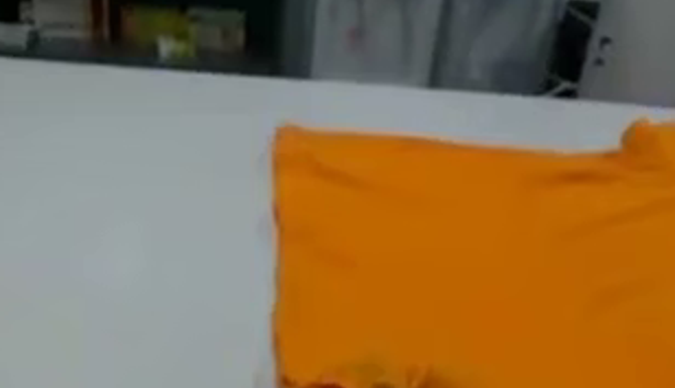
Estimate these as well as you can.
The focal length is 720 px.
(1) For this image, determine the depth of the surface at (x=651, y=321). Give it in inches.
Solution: approx. 16.2 in
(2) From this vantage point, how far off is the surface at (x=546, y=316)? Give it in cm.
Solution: approx. 40.8 cm
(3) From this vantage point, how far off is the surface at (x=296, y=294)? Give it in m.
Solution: approx. 0.402 m
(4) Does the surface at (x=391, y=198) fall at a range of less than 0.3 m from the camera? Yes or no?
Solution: no
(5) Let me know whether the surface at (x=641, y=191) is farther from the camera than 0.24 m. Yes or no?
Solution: yes
